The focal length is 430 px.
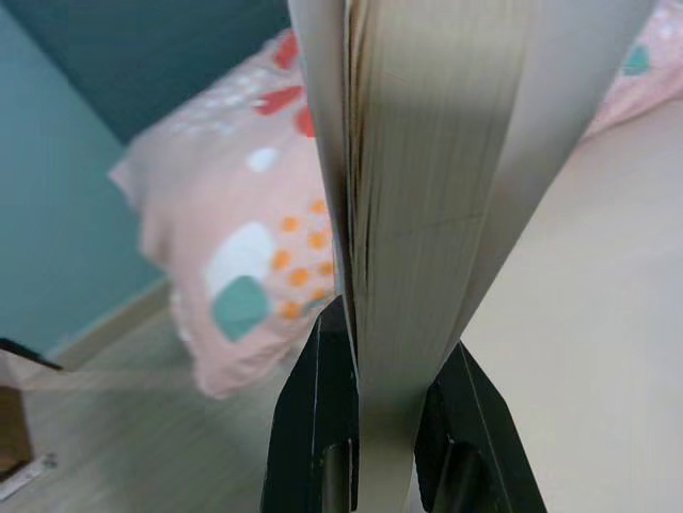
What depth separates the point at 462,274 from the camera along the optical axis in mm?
58

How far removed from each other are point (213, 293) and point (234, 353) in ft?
0.165

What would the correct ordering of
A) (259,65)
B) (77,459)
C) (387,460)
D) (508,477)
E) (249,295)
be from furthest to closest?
(77,459)
(259,65)
(249,295)
(387,460)
(508,477)

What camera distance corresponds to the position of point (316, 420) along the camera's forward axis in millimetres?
64

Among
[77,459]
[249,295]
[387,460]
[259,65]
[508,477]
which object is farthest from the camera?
[77,459]

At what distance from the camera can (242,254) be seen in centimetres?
34.1

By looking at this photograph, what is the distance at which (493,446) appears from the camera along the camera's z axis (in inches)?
2.56

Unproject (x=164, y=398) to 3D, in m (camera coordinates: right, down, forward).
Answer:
(-0.355, 0.287, 0.872)

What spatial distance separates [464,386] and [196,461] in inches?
34.18

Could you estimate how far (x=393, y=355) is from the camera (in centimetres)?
6.6

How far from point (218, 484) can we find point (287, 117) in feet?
2.289

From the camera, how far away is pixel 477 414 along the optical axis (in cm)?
6.8

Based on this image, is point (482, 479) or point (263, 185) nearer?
point (482, 479)

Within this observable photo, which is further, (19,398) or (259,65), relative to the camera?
(19,398)

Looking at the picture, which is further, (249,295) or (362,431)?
(249,295)

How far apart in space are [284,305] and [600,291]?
23.8 centimetres

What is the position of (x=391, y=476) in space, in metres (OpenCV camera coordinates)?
(0.010, 0.045, 0.088)

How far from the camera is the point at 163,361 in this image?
0.912 m

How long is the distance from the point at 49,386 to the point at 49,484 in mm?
199

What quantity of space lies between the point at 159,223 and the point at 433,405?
0.385m

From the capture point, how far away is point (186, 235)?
0.377 m

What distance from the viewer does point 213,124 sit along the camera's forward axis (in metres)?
0.433

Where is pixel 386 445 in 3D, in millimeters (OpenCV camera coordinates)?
(8, 35, 80)
